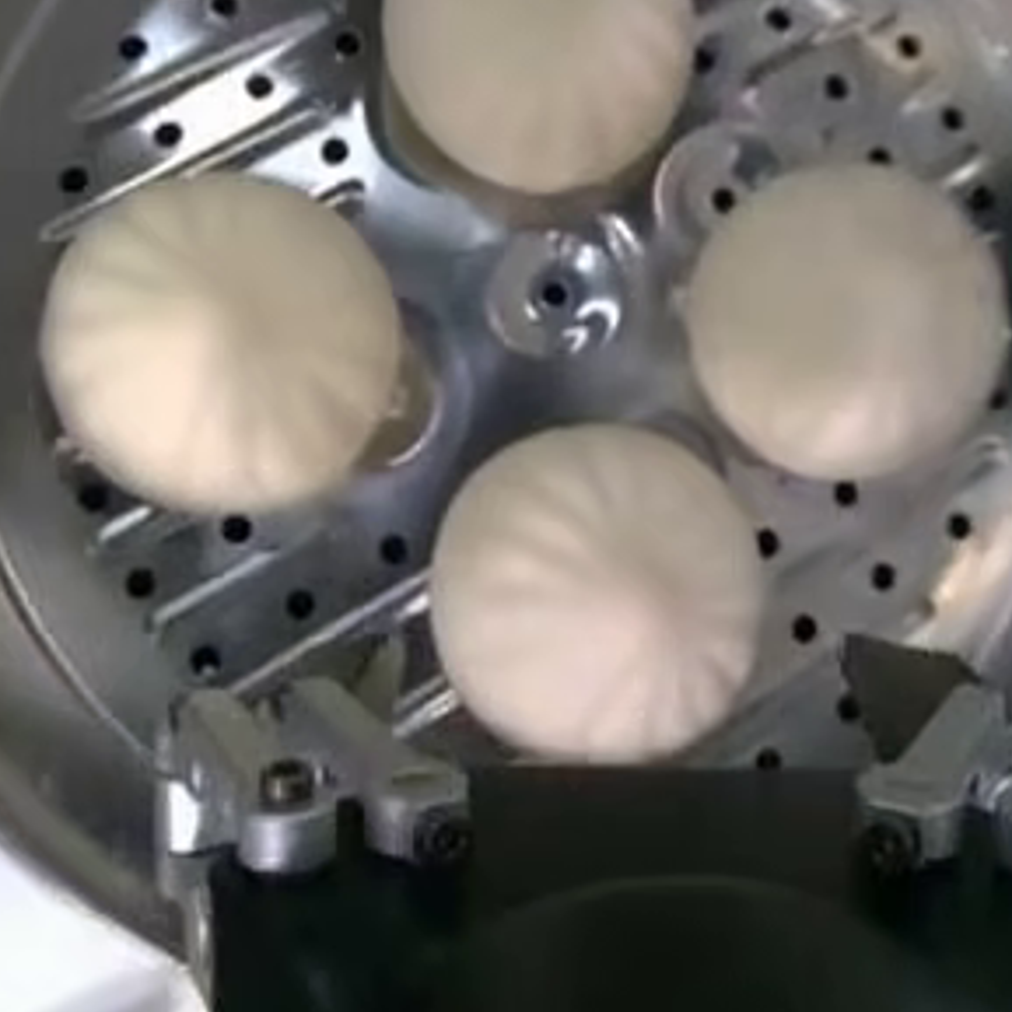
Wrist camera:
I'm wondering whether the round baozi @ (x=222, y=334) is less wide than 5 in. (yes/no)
yes
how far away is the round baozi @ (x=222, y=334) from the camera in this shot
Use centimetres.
23.2
